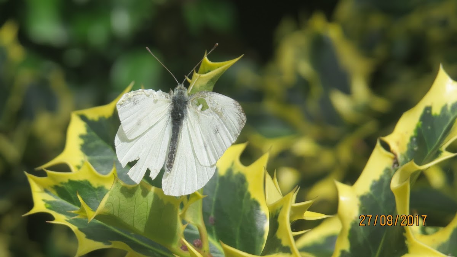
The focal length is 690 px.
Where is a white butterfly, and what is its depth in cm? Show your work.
Location: (176, 135)
Edges: (114, 141), (240, 129)
Span in the image = sqrt((240 - 114)**2 + (141 - 129)**2) = 127 px
Actual span ~ 4.1 cm
Distance = focal length * actual span / span in the image = 690 * 4.1 / 127 = 22.3 cm
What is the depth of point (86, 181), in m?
0.20
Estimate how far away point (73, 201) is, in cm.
20.9
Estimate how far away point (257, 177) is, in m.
0.22
